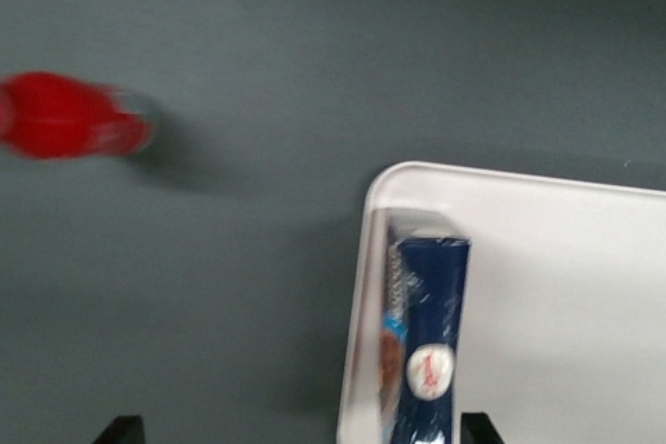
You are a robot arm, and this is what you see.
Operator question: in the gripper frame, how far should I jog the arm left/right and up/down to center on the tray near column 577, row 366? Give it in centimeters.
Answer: The gripper should go 21 centimeters to the right and 9 centimeters down.
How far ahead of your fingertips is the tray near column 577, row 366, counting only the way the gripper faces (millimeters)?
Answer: Still 255 millimeters.
